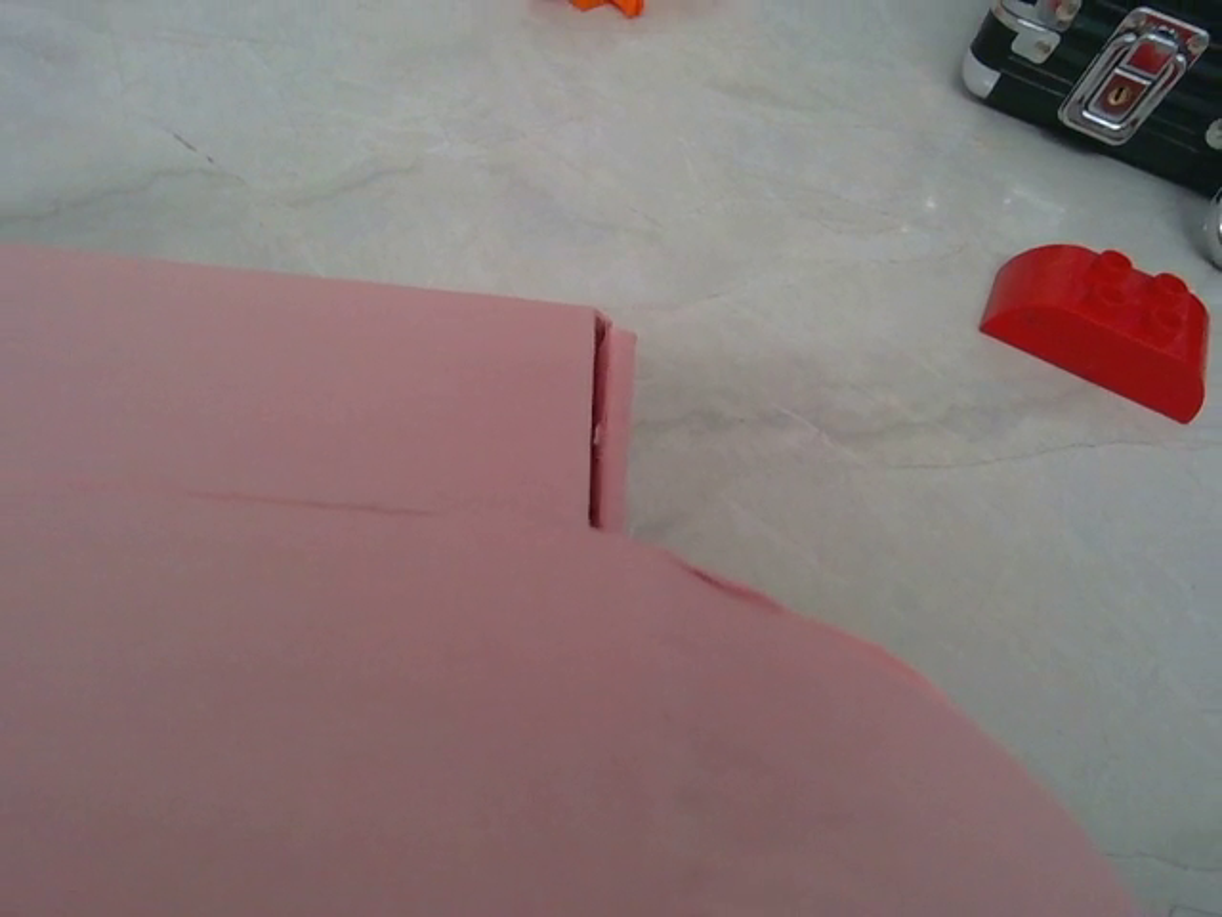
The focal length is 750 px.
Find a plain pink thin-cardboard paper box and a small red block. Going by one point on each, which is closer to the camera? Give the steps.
Plain pink thin-cardboard paper box: at (155, 373), depth ≈ 16.7 cm
Small red block: at (1127, 329), depth ≈ 20.7 cm
Compare the depths: 16.7 < 20.7
Answer: plain pink thin-cardboard paper box
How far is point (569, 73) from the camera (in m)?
0.270
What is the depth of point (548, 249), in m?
0.221
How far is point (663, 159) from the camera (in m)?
0.251
